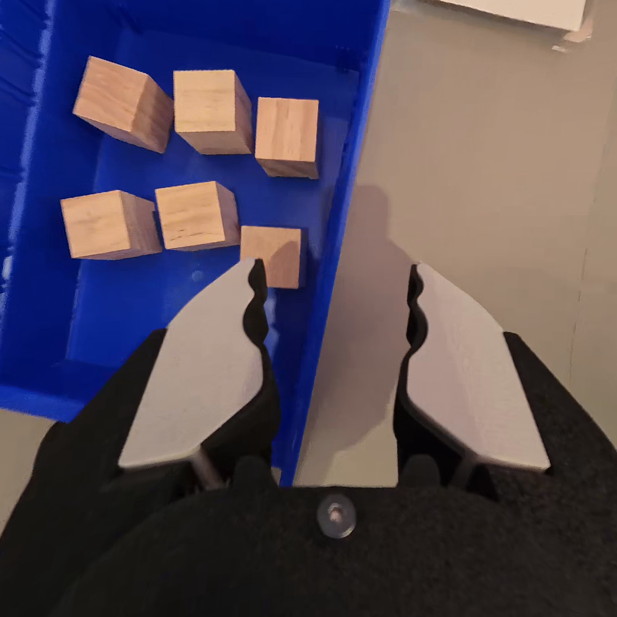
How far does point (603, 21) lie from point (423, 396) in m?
0.331

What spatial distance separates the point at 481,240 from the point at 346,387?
156mm

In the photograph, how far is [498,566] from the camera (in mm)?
44

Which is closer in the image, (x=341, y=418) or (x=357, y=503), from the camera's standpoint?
(x=357, y=503)

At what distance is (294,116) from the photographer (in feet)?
0.662

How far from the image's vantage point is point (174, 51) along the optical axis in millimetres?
243

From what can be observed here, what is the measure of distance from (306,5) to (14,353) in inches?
11.46

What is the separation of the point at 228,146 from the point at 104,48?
114mm

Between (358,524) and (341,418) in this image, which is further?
(341,418)

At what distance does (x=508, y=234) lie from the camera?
232 millimetres

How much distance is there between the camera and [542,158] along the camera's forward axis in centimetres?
22.3

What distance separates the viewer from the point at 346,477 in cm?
27.1

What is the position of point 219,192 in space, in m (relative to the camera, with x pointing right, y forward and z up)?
(-0.056, 0.216, 0.078)

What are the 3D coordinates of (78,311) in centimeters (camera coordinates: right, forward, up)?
(-17.7, 27.5, -0.1)

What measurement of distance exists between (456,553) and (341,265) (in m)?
0.216

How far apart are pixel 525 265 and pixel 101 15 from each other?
13.95 inches

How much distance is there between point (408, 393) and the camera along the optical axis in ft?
0.235

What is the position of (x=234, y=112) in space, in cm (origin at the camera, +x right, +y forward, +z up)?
(-4.6, 20.6, 12.7)

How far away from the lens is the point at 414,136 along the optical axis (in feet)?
0.763

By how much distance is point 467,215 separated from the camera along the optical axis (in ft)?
0.768
